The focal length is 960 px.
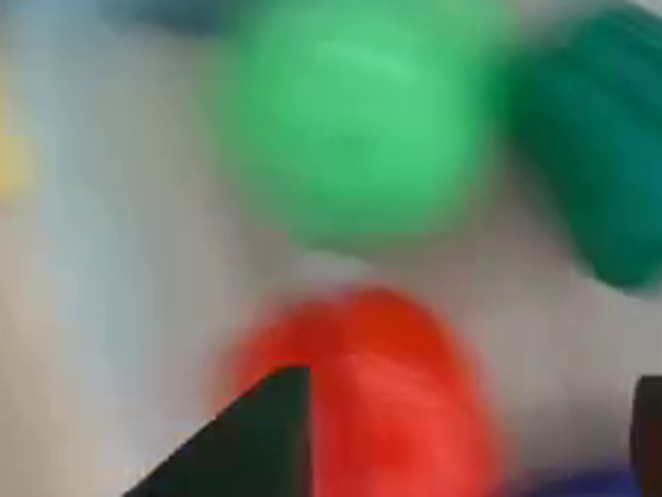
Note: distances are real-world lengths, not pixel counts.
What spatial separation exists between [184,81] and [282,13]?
51 mm

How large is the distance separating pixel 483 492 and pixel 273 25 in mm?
85

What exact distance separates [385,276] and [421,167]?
51mm

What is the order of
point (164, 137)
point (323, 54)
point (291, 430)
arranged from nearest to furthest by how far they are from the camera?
point (291, 430) < point (323, 54) < point (164, 137)

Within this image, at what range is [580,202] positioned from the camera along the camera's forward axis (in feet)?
0.566

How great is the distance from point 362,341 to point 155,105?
0.073m

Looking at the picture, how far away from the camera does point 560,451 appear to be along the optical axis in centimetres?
21.4

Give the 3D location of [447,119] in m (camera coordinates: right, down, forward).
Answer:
(0.020, -0.021, 0.159)

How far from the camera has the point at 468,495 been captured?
16.0cm

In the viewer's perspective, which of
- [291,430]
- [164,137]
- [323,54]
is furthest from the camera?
[164,137]

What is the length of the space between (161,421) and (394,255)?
64mm

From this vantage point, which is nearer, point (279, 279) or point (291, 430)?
point (291, 430)

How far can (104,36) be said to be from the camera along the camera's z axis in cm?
19.8

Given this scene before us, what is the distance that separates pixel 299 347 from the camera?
161mm

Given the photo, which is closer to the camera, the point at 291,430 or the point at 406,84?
the point at 291,430

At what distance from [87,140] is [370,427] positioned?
89 mm

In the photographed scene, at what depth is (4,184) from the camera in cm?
18.5

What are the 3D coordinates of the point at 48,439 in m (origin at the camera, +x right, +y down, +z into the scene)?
(-0.062, 0.042, 0.213)

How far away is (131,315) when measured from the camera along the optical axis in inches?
8.23

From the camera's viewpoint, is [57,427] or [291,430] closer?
[291,430]

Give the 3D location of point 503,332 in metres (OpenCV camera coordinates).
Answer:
(0.038, 0.018, 0.210)

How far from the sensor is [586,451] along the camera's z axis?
0.702 feet

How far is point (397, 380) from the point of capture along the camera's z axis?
159 mm
